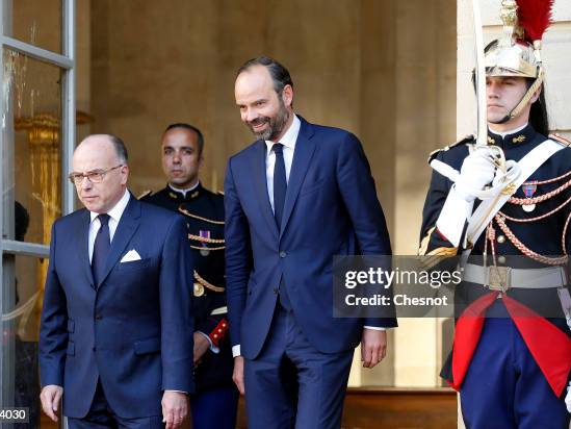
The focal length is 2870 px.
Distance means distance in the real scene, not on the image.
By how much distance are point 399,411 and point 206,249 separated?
6358 millimetres

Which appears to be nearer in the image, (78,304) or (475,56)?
(475,56)

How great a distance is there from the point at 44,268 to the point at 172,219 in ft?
7.81

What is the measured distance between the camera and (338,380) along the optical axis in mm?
10376

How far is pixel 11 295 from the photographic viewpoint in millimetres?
12793

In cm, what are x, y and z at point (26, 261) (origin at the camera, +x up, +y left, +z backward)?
(-21, 117, -1295)

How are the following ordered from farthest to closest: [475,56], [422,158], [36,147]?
[422,158], [36,147], [475,56]

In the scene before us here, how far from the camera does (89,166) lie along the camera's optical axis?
10779 mm

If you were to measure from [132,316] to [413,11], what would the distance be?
453 inches

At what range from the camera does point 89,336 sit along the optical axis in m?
10.7

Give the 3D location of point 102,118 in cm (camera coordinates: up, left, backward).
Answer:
(75, 142, -2225)

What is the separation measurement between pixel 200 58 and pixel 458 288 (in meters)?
13.0

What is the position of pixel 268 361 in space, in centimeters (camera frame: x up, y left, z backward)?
(-54, 6, -1049)

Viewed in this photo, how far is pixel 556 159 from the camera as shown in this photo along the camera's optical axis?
9.51 metres

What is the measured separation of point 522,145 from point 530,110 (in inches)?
11.4

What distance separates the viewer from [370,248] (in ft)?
34.4

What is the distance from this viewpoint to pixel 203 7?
22.6 meters

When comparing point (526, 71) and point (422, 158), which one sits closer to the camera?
point (526, 71)

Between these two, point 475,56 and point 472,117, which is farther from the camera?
point 472,117

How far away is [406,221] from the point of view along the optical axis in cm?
2166

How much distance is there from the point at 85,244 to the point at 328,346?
113cm

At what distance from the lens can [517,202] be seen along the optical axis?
9440 mm

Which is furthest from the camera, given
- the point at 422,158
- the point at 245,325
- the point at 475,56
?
the point at 422,158
